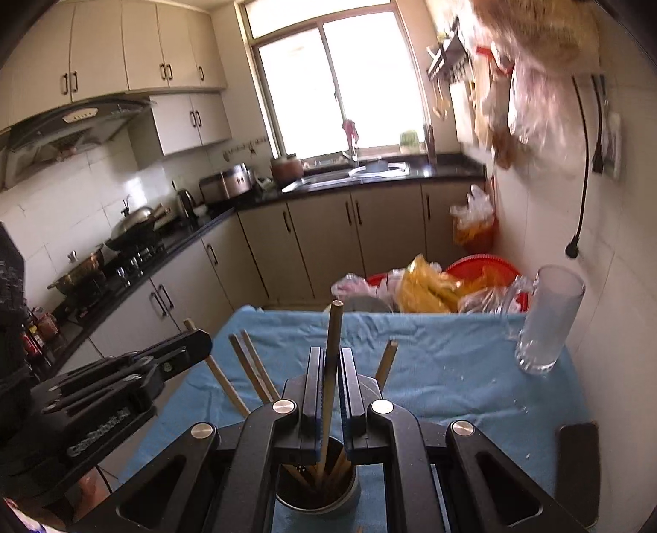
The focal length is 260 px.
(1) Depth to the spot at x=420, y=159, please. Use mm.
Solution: 1586 mm.
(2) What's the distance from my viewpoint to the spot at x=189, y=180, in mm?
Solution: Estimated at 1792 mm.
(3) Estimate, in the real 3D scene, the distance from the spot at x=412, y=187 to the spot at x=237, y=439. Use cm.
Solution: Roughly 131.3 cm.
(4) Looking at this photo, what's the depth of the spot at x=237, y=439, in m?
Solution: The spot at x=237, y=439 sits about 0.063 m away.
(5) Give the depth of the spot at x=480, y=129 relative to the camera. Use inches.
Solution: Close to 29.8 in.
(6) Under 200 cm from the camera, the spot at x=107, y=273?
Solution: Yep
